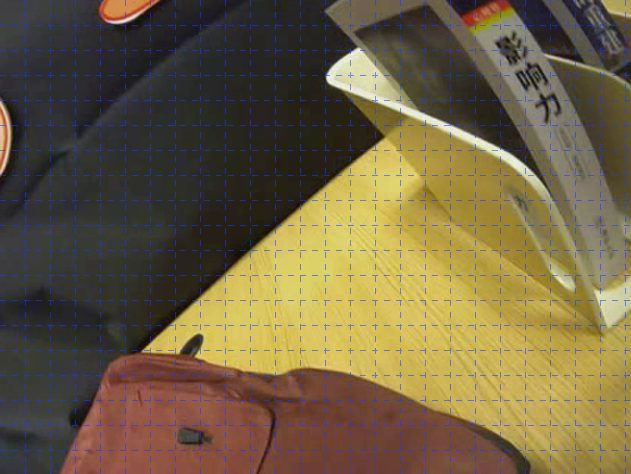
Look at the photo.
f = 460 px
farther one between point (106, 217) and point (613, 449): point (106, 217)
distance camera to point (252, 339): 50.7cm
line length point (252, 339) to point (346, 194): 26.8cm
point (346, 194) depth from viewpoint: 63.6cm
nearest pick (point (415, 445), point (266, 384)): point (415, 445)
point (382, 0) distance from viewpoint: 22.0cm
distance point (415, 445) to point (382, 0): 27.2cm
